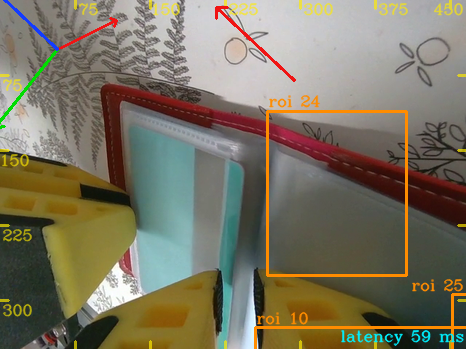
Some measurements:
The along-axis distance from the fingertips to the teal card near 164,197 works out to twenty-seven millimetres.
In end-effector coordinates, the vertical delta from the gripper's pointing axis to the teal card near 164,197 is seventeen millimetres up.
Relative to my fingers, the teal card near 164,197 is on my left.
